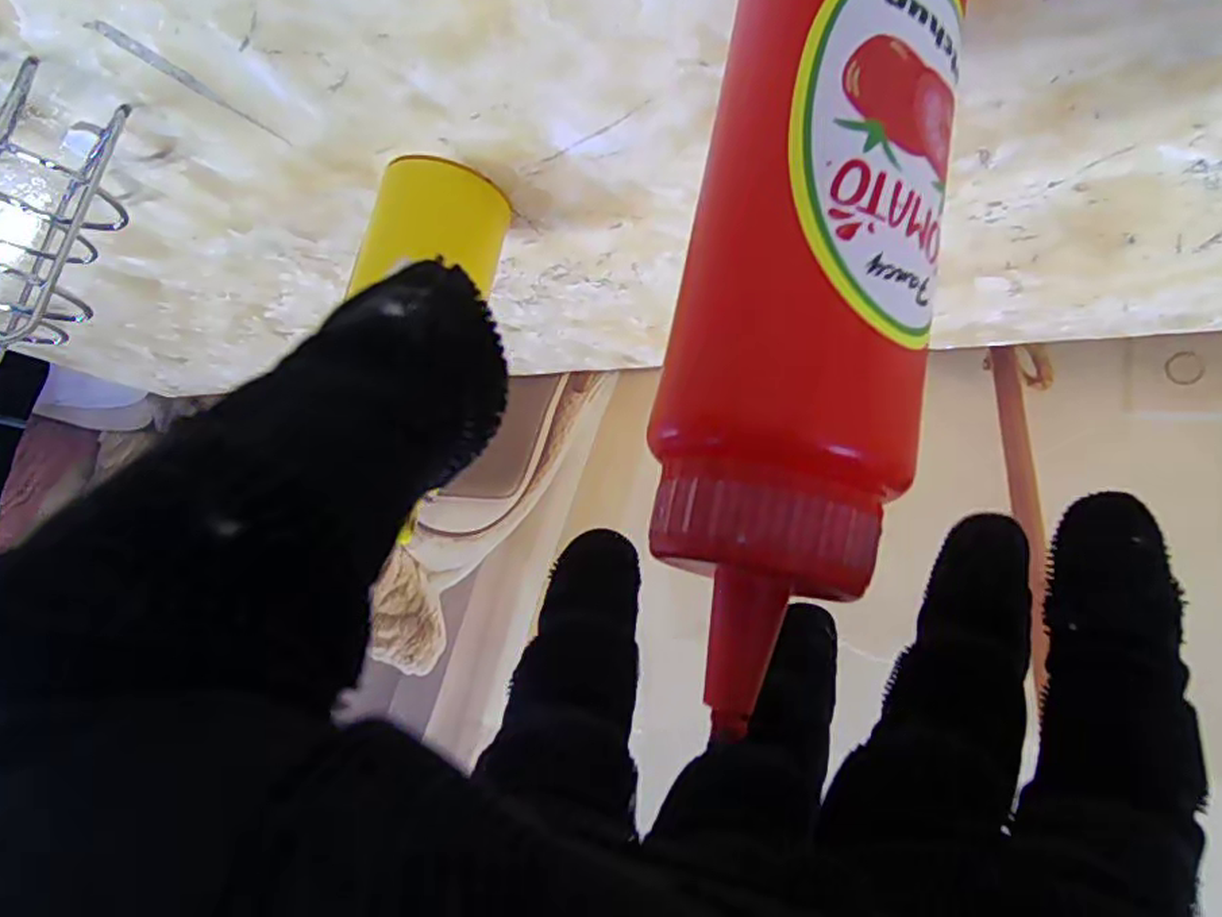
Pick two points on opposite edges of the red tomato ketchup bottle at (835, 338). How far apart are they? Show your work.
True size ~ 4.3 cm
Edge pixels: (672, 320), (927, 349)
Apparent size = sqrt((927 - 672)**2 + (349 - 320)**2) = 257 px
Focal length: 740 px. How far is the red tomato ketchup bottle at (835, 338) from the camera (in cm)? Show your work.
Distance from the camera = focal length * true size / apparent size = 740 * 4.3 / 257 = 12.4 cm
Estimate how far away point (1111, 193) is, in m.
0.218
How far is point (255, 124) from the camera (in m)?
0.254
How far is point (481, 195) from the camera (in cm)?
26.6
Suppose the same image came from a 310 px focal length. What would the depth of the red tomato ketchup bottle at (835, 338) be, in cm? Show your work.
Distance from the camera = focal length * true size / apparent size = 310 * 4.3 / 257 = 5.2 cm
